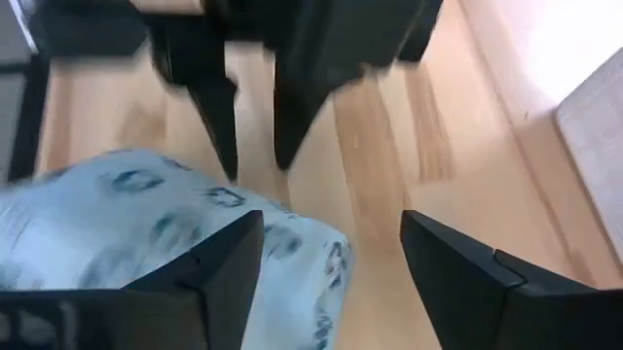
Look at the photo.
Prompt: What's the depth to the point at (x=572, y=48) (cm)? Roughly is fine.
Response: ~28 centimeters

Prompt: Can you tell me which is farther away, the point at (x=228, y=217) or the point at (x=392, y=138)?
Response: the point at (x=392, y=138)

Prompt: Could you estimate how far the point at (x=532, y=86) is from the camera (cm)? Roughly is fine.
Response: ~27 centimeters

